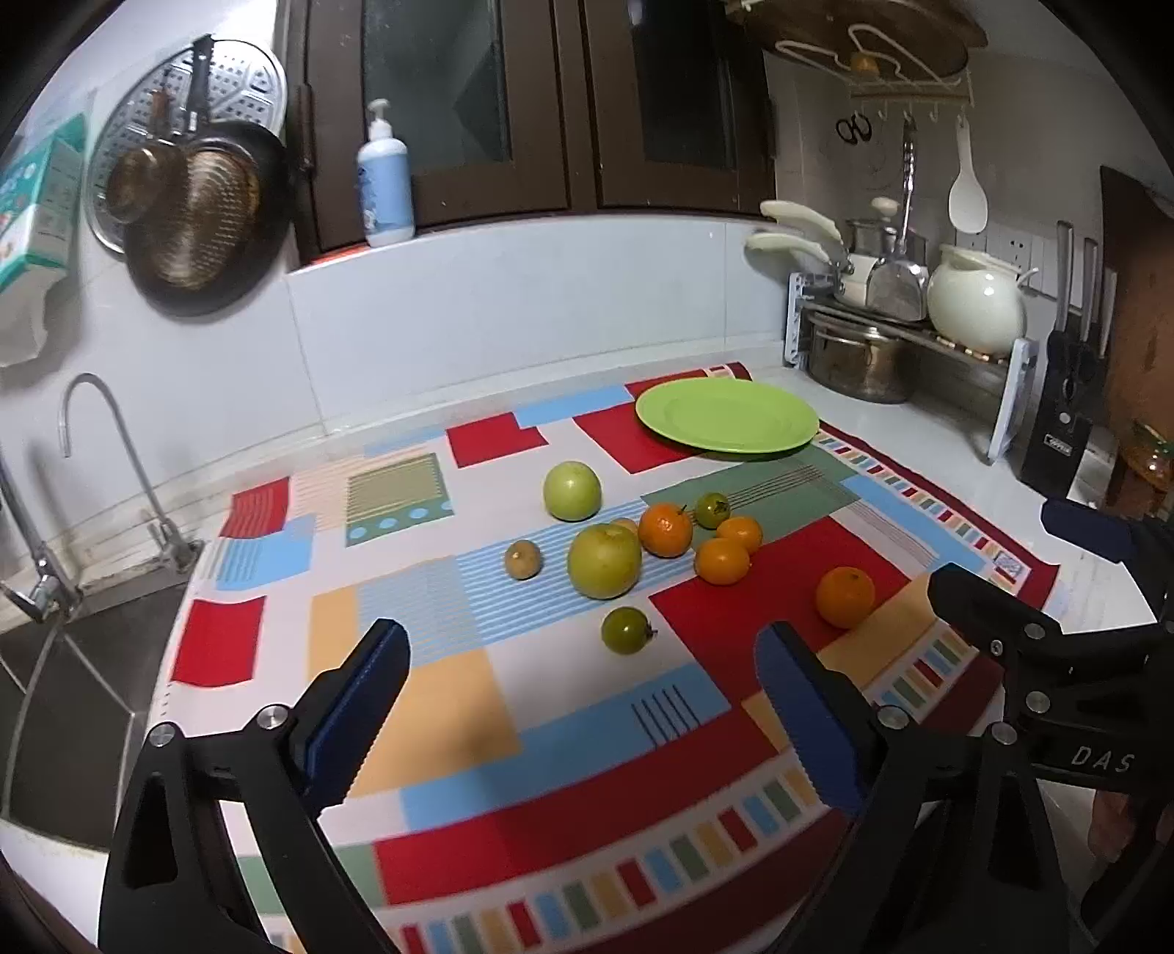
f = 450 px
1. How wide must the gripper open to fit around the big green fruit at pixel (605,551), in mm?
47 mm.
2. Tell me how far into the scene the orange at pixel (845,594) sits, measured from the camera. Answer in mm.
242 mm.
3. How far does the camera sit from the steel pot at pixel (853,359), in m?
0.551 m.
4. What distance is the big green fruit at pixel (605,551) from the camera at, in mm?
278 mm.
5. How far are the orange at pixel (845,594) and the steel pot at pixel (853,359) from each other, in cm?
46.8 cm.
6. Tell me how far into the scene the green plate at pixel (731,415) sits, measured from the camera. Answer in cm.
52.9 cm.
